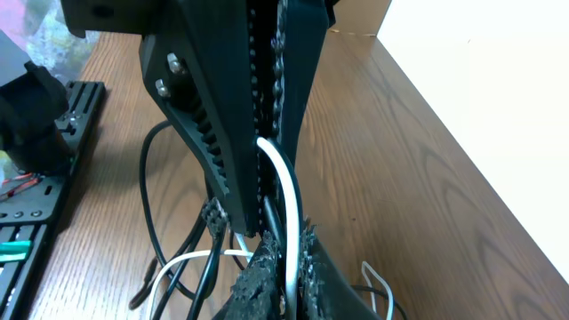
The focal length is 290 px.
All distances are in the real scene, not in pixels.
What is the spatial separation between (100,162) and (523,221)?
72.4 cm

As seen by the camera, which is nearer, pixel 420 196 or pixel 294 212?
pixel 294 212

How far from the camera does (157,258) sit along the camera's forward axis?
366 mm

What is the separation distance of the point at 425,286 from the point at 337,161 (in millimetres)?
242

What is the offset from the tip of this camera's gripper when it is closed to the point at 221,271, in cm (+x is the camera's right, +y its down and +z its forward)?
(-7.8, 11.2, 27.8)

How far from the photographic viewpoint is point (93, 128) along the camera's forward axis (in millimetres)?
493

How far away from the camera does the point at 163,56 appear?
9.9 cm

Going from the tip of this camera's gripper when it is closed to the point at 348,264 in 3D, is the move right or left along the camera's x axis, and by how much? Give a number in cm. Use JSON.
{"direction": "right", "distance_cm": 9.4}

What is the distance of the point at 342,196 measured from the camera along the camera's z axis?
1.585ft

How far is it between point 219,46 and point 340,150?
492 mm

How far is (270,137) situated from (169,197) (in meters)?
0.373

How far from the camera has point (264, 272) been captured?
0.235 feet

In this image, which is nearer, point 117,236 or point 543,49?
point 117,236

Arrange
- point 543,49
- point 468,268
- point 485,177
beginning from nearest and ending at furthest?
point 468,268 < point 543,49 < point 485,177

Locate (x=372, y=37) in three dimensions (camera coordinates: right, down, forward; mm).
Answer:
(295, -391, 929)

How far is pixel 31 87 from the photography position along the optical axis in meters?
0.324

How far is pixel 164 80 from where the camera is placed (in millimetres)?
108

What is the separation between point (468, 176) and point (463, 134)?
0.109 meters

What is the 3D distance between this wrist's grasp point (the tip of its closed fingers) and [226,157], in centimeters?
4.0

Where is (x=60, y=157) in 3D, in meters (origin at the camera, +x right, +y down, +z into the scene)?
(-0.306, -0.001, 0.395)

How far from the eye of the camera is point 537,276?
44.3cm

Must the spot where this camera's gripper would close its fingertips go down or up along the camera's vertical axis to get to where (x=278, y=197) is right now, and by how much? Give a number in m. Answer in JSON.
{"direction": "up", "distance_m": 0.021}

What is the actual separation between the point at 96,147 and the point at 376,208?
47.2cm

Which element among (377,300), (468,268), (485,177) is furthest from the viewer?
(485,177)

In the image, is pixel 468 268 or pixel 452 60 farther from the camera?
pixel 452 60

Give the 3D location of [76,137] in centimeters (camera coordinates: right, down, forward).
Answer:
(-31.7, -3.3, 44.0)

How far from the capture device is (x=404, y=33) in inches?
31.93
